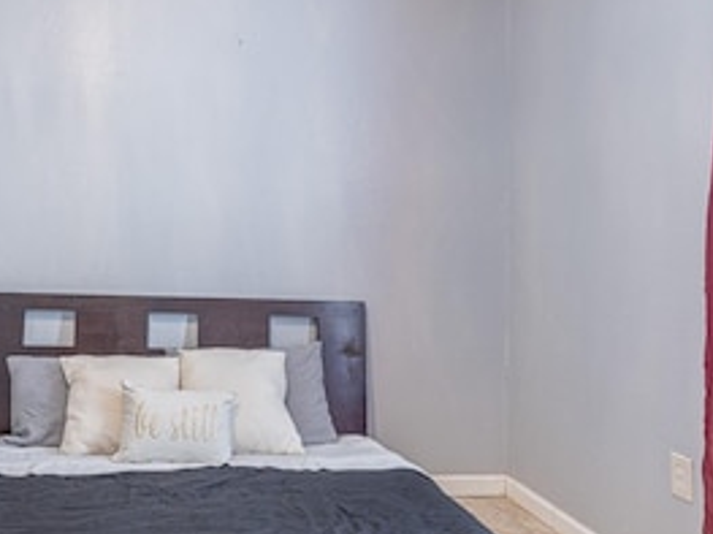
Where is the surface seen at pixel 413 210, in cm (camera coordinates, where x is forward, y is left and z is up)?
(362, -21, 25)

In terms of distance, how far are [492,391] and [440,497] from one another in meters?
1.26

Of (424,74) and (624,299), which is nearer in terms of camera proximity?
(624,299)

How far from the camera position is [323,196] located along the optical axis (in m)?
3.51

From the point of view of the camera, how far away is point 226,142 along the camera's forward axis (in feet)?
11.1

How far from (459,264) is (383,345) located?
0.48m

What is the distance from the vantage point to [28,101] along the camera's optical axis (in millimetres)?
3144

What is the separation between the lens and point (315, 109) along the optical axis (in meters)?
3.48

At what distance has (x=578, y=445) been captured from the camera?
10.7 feet

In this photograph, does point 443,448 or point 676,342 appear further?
point 443,448

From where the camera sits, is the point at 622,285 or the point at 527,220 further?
the point at 527,220

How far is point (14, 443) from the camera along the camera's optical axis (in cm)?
284

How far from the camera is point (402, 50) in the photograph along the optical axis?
11.7 ft

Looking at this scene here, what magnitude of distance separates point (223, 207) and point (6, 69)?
108 cm

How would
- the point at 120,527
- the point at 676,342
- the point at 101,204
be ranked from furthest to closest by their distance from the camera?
the point at 101,204
the point at 676,342
the point at 120,527

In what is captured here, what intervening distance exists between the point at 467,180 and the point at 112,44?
1.62 meters

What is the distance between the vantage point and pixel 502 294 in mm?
3739

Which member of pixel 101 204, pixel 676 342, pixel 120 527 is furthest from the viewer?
pixel 101 204

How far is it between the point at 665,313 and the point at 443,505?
36.7 inches

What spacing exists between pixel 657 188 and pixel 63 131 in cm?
217

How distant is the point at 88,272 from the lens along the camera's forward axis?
325 cm

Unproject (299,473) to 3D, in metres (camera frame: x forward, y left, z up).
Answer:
(2.67, 0.20, -0.66)

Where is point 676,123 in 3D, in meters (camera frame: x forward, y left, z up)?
(2.70, -0.92, 0.44)
